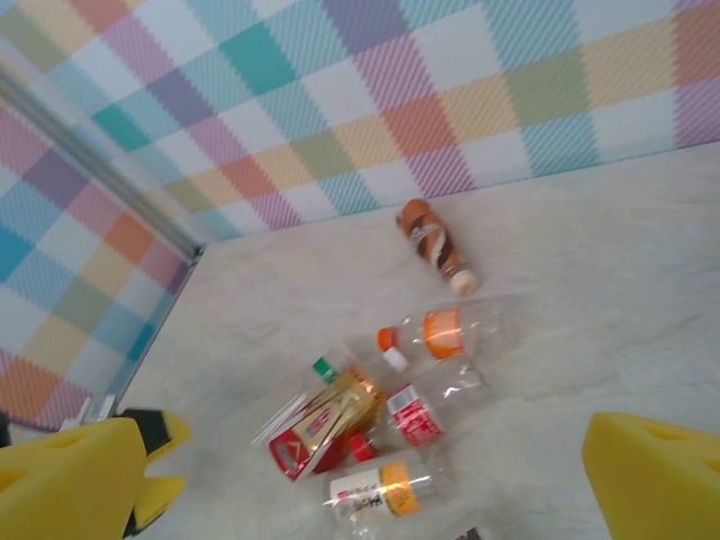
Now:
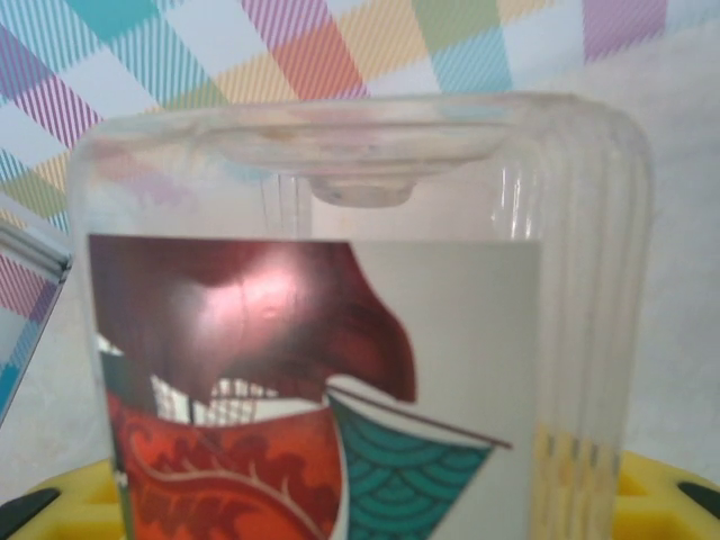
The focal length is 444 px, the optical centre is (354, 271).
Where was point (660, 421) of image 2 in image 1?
hidden
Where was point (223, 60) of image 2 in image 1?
[342, 115]
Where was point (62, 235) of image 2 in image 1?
[200, 228]
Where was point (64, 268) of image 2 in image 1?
[197, 253]
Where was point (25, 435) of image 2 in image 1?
[153, 382]
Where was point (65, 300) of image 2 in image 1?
[194, 281]
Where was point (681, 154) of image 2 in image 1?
out of view
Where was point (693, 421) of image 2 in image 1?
hidden
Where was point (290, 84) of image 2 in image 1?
[394, 139]
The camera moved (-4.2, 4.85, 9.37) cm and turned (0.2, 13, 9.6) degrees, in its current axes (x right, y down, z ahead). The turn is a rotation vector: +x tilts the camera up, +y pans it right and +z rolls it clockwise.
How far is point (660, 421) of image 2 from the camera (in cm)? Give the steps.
In image 1: hidden, so can't triangulate
Depth ≈ 31.1 cm
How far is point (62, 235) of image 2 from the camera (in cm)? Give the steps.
In image 1: (200, 228)
Lens distortion: small
With the camera's turn undone = (200, 228) rotated by (-0.2, -13, -9.6) degrees = (70, 263)
Parallax in y = 263 - 235 = 28 px
Pixels from centre = 263 - 271 = -8 px
Depth = (focal length · move down - pixels from centre · move ahead) / parallax = (444 · 4.85 - (-8) · 9.37) / 28 = (2153.4 - (-74.96)) / 28 = 2228.36 / 28 = 79.6 cm
